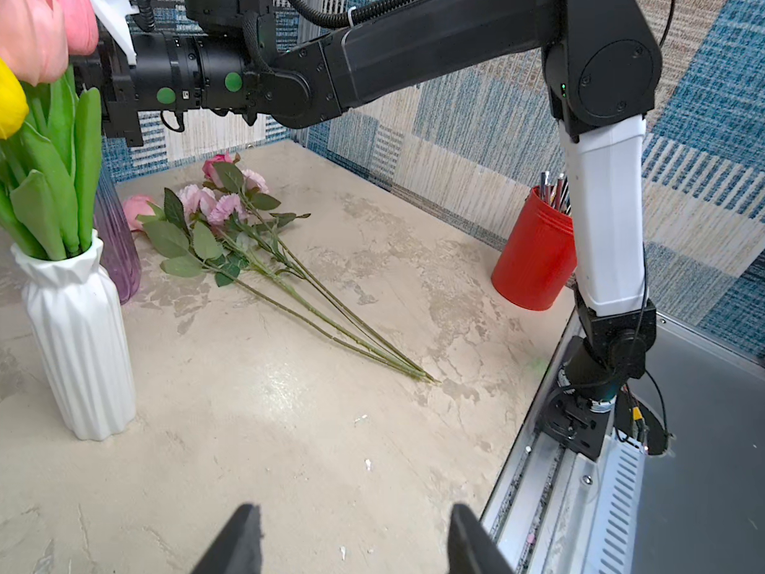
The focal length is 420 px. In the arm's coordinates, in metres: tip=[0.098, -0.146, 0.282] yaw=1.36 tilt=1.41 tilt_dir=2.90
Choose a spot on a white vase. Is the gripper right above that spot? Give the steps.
White vase: at (69, 294)
Spot straight below the gripper: below the image
Offset right in the image ≈ -0.181 m
Offset up in the image ≈ 0.183 m
Image right, in the arm's axes = (cos(yaw), sin(yaw)) = (cos(1.36), sin(1.36)) = (0.209, 0.978)
Image up, in the arm's axes = (-sin(yaw), cos(yaw)) = (-0.978, 0.209)
Move = offset right × image right + offset up × image up = -0.181 × (0.209, 0.978) + 0.183 × (-0.978, 0.209) = (-0.217, -0.139) m
Goal = tip + move = (0.098, -0.146) + (-0.217, -0.139) = (-0.119, -0.285) m
Length of the move = √((-0.217)² + (-0.139)²) = 0.258 m
Lined up (within 0.02 m)? 0.258 ≥ 0.02, so no
